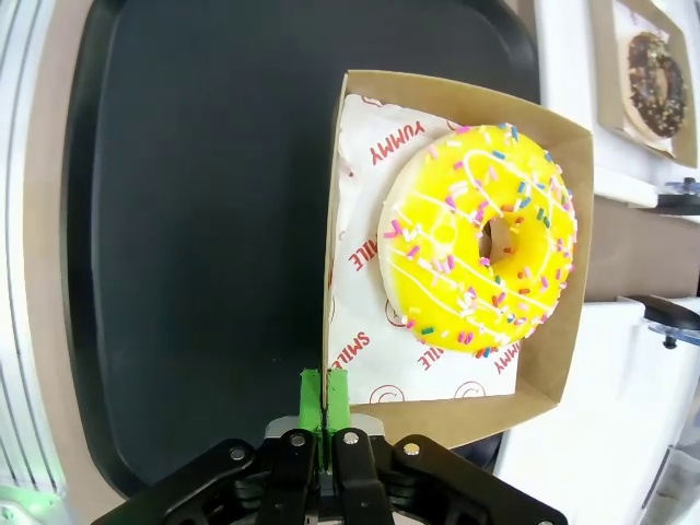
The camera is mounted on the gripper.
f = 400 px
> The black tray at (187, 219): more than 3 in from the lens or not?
Yes
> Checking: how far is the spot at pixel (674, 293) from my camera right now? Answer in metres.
0.304
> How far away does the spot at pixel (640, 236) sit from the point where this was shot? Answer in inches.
11.0
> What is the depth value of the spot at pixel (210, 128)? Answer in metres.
0.185
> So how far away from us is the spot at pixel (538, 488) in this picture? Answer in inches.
11.1
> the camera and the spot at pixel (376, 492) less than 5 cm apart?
No
